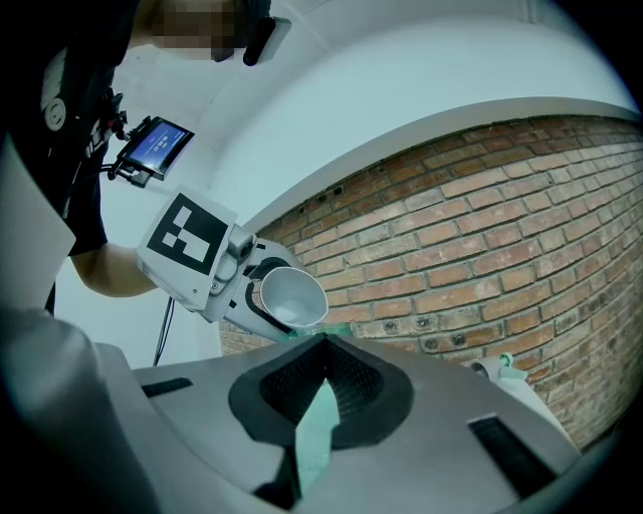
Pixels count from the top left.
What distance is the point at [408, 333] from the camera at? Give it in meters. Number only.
0.373
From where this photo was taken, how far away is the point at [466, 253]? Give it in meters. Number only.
0.319
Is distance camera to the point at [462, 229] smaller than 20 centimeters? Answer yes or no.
no
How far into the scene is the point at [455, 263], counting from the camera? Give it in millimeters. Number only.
334
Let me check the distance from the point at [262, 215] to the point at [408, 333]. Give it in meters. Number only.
0.724
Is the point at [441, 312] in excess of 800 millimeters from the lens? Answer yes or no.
no
